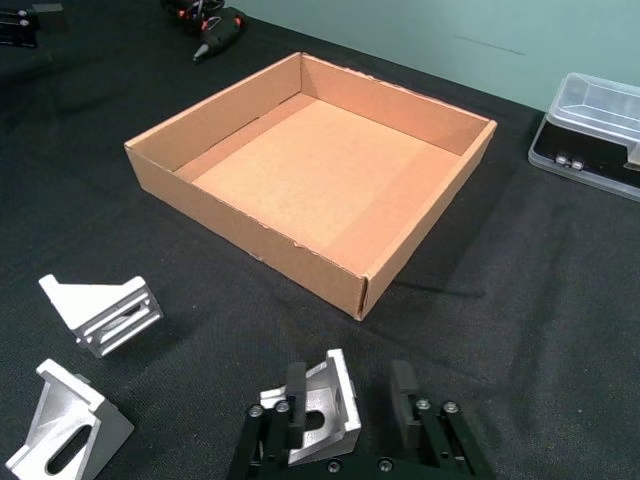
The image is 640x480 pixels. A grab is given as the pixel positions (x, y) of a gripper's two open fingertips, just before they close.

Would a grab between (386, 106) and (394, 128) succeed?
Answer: No

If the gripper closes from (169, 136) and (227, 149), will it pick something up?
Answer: Yes

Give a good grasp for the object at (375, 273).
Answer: [[416, 206], [452, 223]]

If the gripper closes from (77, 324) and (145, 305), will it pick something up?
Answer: No

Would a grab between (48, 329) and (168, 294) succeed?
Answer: Yes

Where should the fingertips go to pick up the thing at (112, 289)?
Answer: [[34, 315], [179, 321]]

